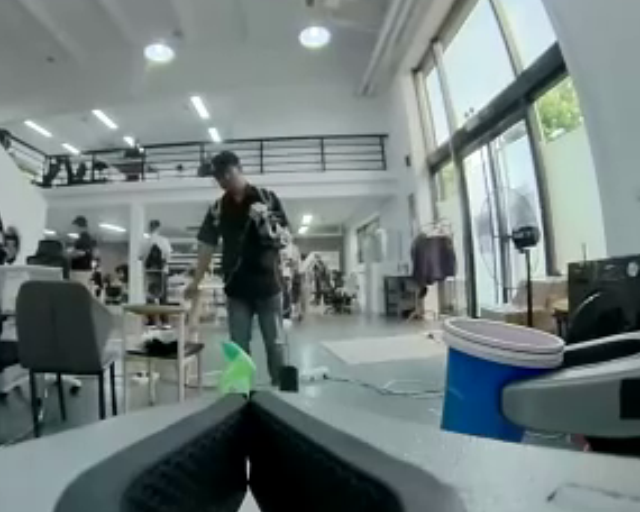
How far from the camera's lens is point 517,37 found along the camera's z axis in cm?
313.2

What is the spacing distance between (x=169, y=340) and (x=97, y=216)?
564.8 centimetres

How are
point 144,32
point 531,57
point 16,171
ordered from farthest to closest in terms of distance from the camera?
point 144,32 > point 16,171 > point 531,57

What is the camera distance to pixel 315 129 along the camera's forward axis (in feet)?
21.35

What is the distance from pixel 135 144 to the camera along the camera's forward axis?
6182 millimetres

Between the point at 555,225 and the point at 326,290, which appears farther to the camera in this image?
the point at 326,290

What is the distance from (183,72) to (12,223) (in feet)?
14.69

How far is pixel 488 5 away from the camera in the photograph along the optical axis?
3418 mm

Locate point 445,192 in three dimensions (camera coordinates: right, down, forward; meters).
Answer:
(1.987, -0.966, 5.231)

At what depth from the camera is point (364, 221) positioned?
22.680ft

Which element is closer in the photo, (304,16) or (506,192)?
(506,192)

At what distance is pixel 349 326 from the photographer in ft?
16.92

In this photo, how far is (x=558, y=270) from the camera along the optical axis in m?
3.07

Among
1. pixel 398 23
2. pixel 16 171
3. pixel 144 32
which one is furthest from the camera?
pixel 144 32

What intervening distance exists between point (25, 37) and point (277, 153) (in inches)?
229.12

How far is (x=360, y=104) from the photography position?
6558 millimetres

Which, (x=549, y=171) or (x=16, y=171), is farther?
(x=16, y=171)

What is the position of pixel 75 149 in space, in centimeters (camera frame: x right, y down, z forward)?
(-539.1, -232.5, 600.7)

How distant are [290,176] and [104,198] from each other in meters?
3.69

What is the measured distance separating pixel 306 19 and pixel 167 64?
9.869 feet

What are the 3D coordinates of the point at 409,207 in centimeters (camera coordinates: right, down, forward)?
(156.7, -81.4, 586.1)

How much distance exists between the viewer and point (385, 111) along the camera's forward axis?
6646 millimetres

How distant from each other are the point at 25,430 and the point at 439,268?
4889mm
